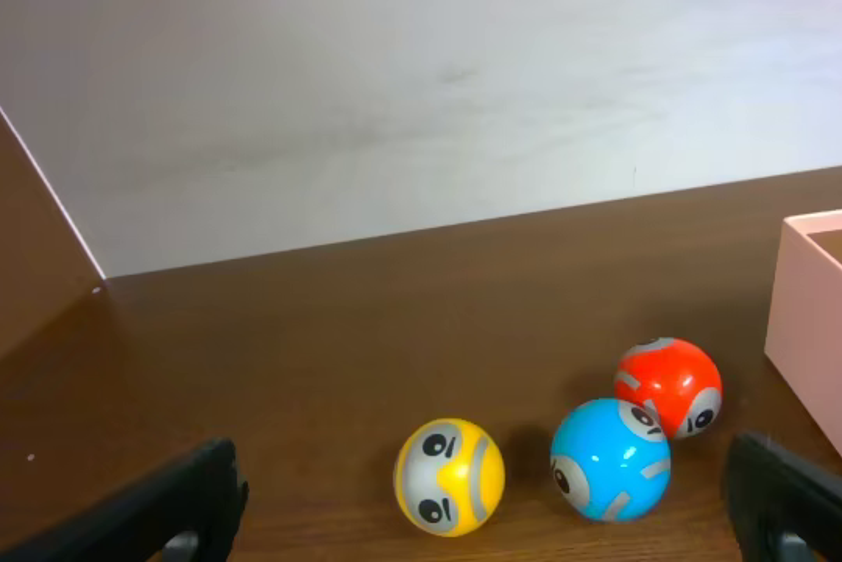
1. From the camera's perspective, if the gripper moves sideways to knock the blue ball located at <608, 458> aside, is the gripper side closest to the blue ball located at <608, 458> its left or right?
right
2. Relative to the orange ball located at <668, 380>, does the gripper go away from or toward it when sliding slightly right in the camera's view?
toward
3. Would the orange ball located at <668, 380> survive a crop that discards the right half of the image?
no
